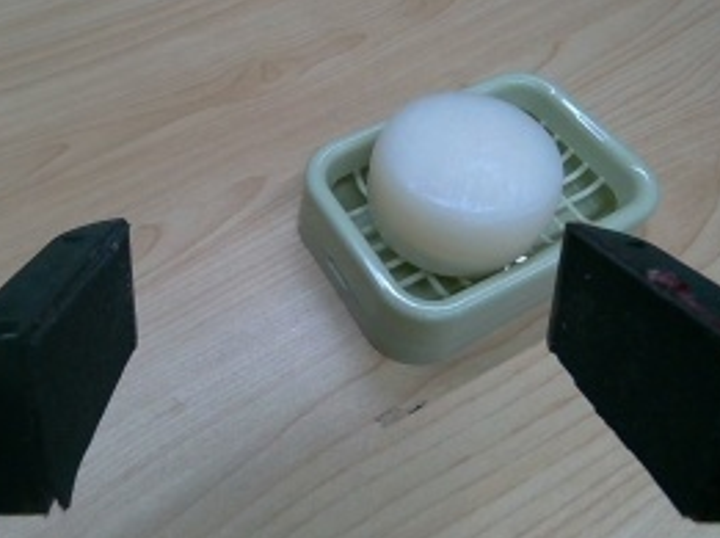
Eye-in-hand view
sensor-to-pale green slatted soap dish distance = 20.7 cm
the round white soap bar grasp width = 6.5 cm
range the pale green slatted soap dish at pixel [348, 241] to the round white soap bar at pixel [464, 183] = 4.3 cm
